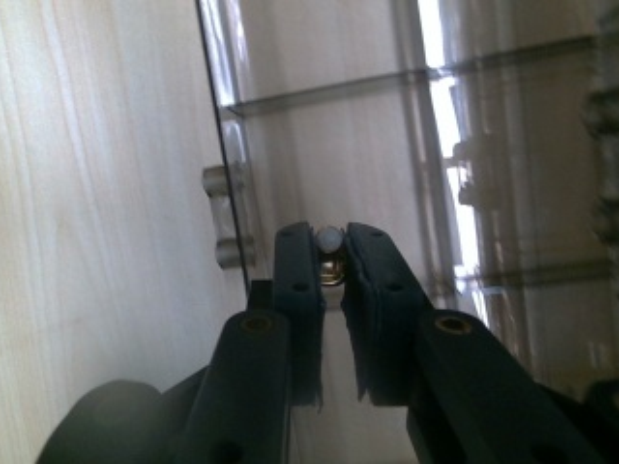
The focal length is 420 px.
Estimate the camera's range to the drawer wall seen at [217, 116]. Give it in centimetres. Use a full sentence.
The estimated depth of the drawer wall seen at [217, 116] from the camera is 15.3 cm.
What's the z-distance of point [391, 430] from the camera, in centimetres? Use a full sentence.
The distance between the lens and point [391, 430] is 16.2 cm.
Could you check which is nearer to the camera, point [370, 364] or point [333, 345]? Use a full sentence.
Out of point [370, 364] and point [333, 345], closest to the camera is point [370, 364].
